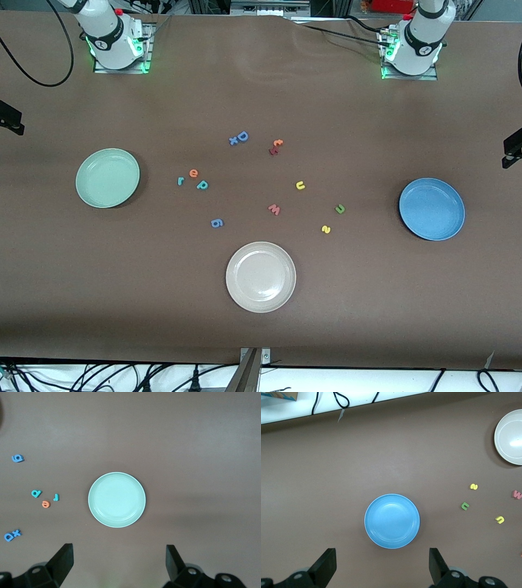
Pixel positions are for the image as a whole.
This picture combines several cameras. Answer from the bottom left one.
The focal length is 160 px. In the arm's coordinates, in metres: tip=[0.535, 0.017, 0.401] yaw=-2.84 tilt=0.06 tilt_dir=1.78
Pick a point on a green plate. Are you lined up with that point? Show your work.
Green plate: at (117, 499)
Spot straight below the gripper: (128, 487)
Gap right in the image ~ -0.039 m
Gap up in the image ~ -0.040 m
Image right, in the arm's axes = (cos(yaw), sin(yaw)) = (cos(-2.84), sin(-2.84)) = (-0.955, -0.297)
Image up, in the arm's axes = (-sin(yaw), cos(yaw)) = (0.297, -0.955)
Move = gap right * image right + gap up * image up = -0.039 * (-0.955, -0.297) + (-0.040) * (0.297, -0.955) = (0.025, 0.050) m
Goal = tip + move = (0.535, 0.017) + (0.025, 0.050) = (0.560, 0.067) m
Distance to move = sqrt(0.025**2 + 0.050**2) = 0.056 m
Lined up (within 0.02 m)? 0.056 >= 0.02, so no
